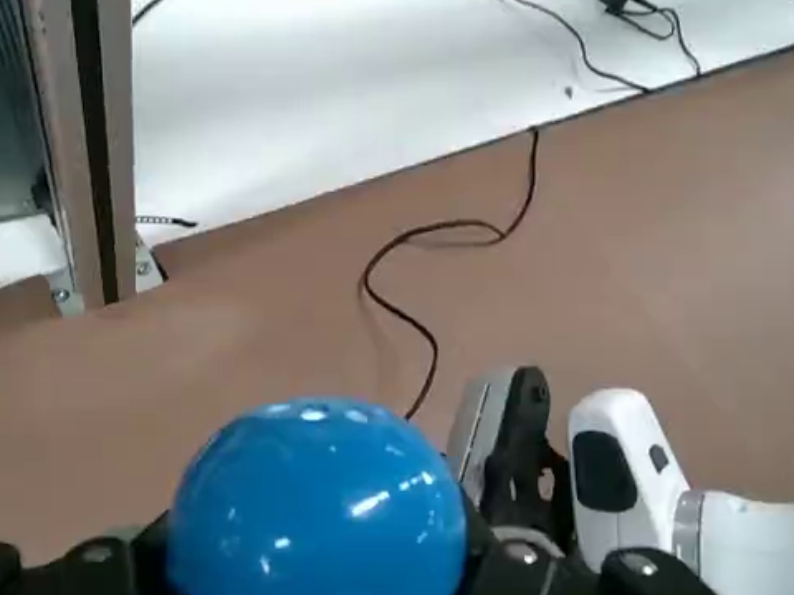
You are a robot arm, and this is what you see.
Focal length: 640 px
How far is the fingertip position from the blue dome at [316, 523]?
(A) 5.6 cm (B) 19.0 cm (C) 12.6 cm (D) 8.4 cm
A
